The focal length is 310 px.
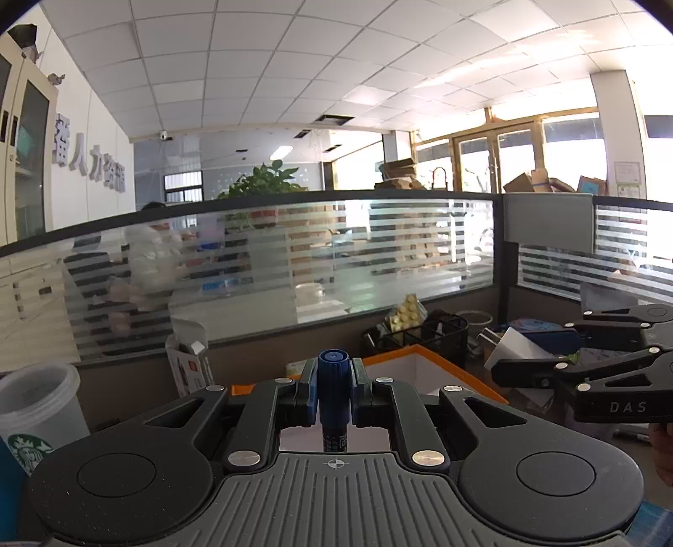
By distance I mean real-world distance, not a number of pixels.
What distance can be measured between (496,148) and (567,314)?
4302 mm

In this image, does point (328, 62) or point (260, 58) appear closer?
point (260, 58)

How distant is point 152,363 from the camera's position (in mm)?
424

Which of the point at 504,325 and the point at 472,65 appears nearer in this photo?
the point at 504,325

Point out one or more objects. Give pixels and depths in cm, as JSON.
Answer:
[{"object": "blue-capped marker", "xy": [332, 379], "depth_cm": 12.7}]

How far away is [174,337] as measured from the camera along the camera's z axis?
42.2 cm

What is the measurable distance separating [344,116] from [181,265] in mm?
4872

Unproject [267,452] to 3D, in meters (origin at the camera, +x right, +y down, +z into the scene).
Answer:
(-0.016, 0.037, 0.064)

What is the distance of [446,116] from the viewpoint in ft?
14.215

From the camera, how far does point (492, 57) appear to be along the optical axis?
2.242m

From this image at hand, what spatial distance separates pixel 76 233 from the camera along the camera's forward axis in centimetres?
34.5

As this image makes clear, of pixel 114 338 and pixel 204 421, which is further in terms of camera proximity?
pixel 114 338

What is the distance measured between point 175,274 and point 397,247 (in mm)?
387

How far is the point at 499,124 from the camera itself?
11.851 ft

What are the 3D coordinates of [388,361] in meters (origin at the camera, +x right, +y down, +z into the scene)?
(0.076, 0.106, 0.459)

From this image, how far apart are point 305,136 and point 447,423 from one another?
18.542 ft

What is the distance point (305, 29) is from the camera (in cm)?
189.5

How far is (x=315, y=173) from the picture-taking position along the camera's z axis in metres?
5.338
